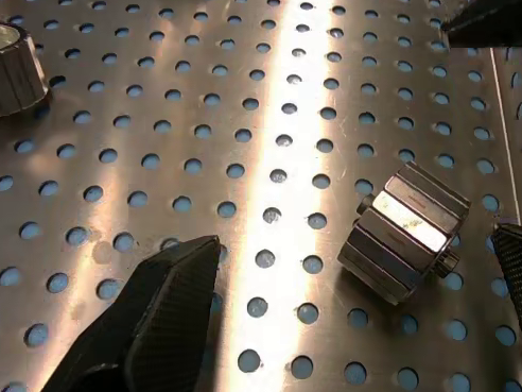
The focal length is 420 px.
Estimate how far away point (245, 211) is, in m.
0.12
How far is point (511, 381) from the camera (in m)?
0.11
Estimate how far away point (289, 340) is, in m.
0.11
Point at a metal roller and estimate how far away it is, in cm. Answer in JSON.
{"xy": [10, 77], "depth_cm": 13.0}
